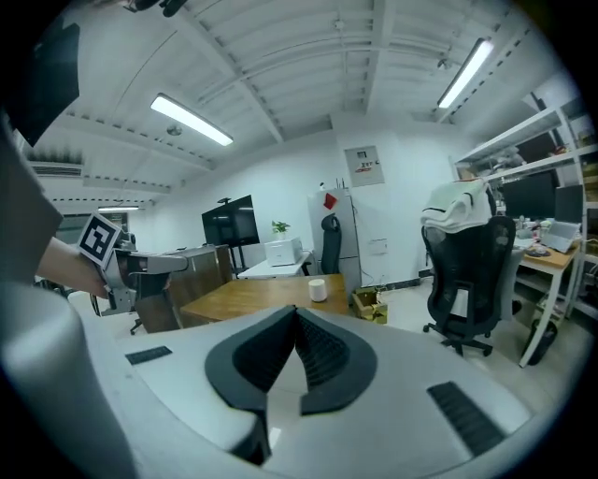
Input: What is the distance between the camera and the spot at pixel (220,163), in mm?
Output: About 2657 mm
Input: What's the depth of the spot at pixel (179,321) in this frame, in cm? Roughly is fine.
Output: About 105 cm
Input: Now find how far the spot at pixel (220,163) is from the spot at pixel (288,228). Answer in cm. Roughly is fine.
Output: About 213 cm
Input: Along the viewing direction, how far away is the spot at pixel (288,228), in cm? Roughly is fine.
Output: About 239 cm
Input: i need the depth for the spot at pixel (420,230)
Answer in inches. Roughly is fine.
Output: About 66 in
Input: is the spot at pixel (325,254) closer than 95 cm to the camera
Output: No
